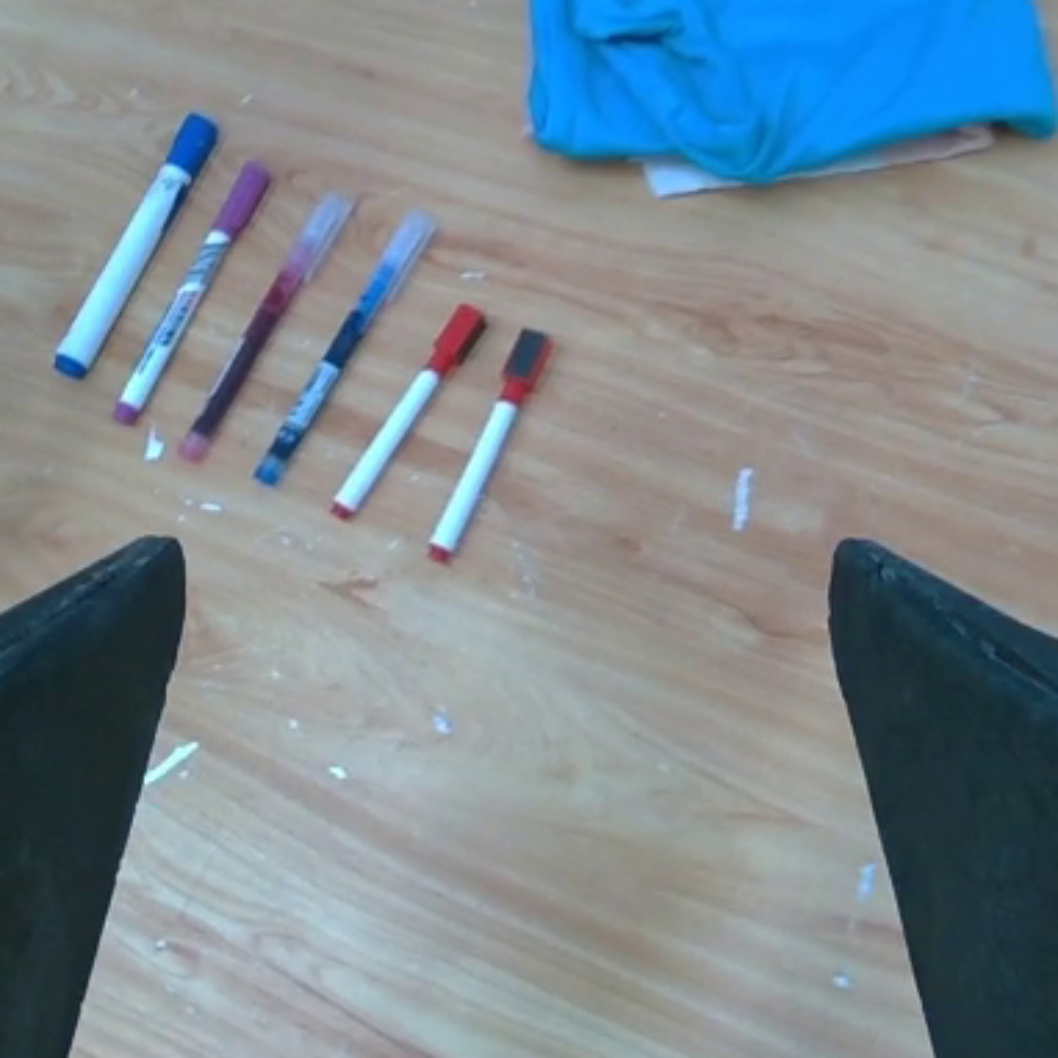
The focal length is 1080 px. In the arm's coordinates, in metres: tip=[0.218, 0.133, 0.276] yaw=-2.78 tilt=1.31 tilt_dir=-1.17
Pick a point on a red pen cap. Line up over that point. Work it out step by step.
Red pen cap: at (461, 330)
Going straight down, the gripper lands at: (587, 790)
Error right in the picture ≈ -0.048 m
Error up in the picture ≈ 0.185 m
Picture right, in the arm's axes = (cos(yaw), sin(yaw)) = (cos(-2.78), sin(-2.78)) = (-0.935, -0.354)
Picture up, in the arm's axes = (-sin(yaw), cos(yaw)) = (0.354, -0.935)
Move = error right * picture right + error up * picture up = -0.048 * (-0.935, -0.354) + 0.185 * (0.354, -0.935) = (0.110, -0.156) m
Goal = tip + move = (0.218, 0.133) + (0.110, -0.156) = (0.328, -0.023) m
Distance to move = sqrt(0.110^2 + (-0.156)^2) = 0.191 m
Already lined up (within 0.02 m)? 0.191 >= 0.02, so no
